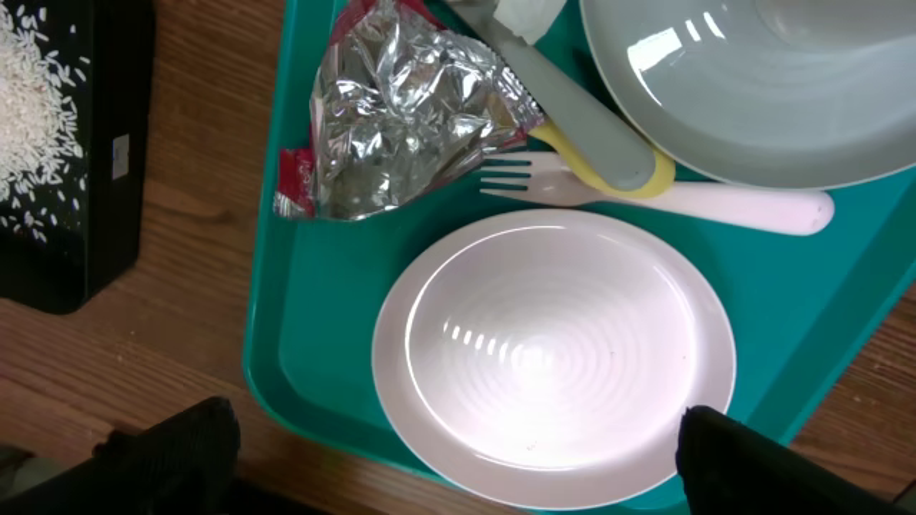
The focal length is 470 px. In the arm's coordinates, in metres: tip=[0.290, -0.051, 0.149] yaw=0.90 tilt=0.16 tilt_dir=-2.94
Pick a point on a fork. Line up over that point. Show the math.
Fork: at (793, 213)
Spot straight below the gripper: (494, 231)
Offset right in the picture ~ 0.135 m
Offset up in the picture ~ 0.014 m
Picture right, in the arm's axes = (cos(yaw), sin(yaw)) = (cos(0.90), sin(0.90)) = (0.622, 0.783)
Picture up, in the arm's axes = (-sin(yaw), cos(yaw)) = (-0.783, 0.622)
Move = offset right * picture right + offset up * picture up = 0.135 * (0.622, 0.783) + 0.014 * (-0.783, 0.622) = (0.073, 0.114) m
Target = tip + move = (0.290, -0.051) + (0.073, 0.114) = (0.363, 0.063) m
Distance to move = sqrt(0.073**2 + 0.114**2) = 0.135 m
Lined up already (within 0.02 m)? 0.135 >= 0.02, so no
